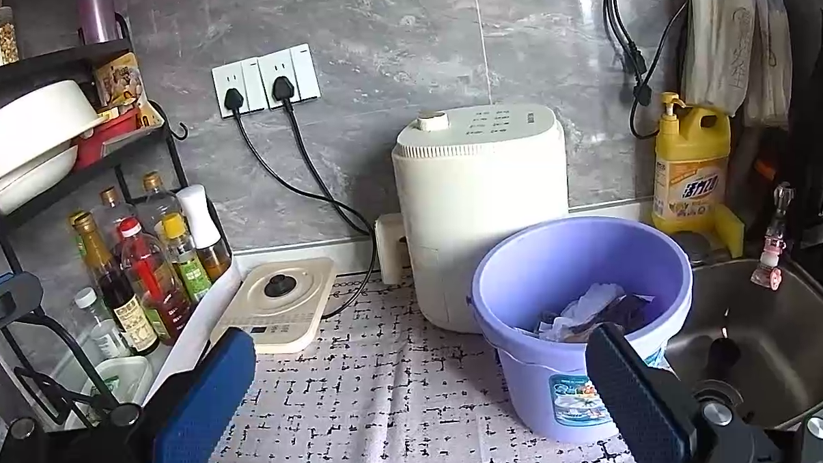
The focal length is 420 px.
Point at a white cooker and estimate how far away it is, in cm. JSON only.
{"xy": [480, 211], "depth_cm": 44.4}
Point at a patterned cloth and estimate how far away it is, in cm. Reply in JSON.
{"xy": [404, 457], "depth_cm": 37.1}
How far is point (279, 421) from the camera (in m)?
0.43
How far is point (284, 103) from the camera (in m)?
0.62
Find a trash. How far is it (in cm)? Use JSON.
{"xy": [589, 309], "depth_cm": 38.3}
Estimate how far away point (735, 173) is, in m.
0.59
